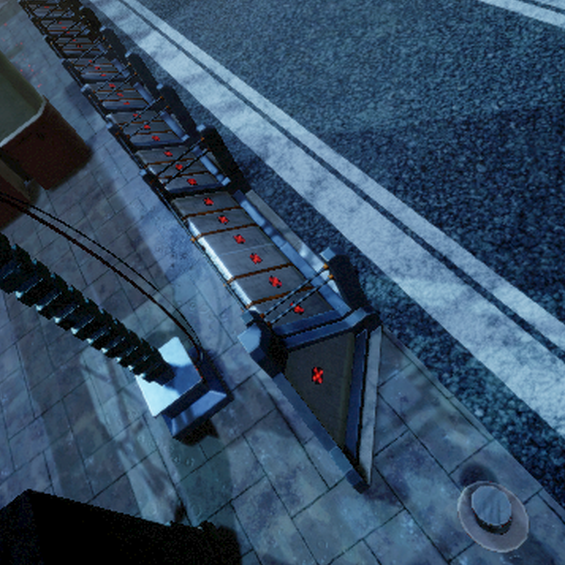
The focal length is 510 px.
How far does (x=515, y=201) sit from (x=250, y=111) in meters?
3.68

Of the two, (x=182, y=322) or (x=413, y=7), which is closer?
(x=182, y=322)

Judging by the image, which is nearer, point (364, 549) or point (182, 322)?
point (364, 549)

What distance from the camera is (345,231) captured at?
5.81 metres

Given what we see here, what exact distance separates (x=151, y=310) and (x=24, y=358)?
1928mm

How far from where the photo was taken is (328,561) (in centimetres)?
446

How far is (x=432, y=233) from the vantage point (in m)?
5.49

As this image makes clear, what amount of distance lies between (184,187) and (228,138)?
1.56m

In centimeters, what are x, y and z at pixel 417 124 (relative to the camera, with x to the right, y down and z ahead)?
(155, -190, 619)

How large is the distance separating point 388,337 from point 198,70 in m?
5.60

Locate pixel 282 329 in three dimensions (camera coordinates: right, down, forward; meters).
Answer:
(-0.03, 0.40, 4.60)

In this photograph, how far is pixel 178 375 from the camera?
491 cm

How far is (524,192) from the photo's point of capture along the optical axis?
213 inches

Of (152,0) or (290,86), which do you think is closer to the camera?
(290,86)

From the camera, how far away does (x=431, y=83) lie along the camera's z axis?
6418 mm

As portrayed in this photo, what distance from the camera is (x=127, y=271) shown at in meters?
6.53

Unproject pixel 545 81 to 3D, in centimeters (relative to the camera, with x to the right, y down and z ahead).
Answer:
(283, -225, 593)

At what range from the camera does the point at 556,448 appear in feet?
14.4

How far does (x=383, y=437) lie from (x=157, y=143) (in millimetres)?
4481

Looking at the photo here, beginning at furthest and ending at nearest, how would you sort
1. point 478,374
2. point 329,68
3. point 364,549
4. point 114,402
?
point 329,68
point 114,402
point 478,374
point 364,549

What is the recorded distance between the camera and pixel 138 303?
20.4 feet

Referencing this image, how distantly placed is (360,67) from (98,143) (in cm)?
438

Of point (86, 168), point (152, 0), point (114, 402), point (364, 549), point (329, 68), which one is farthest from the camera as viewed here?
point (152, 0)
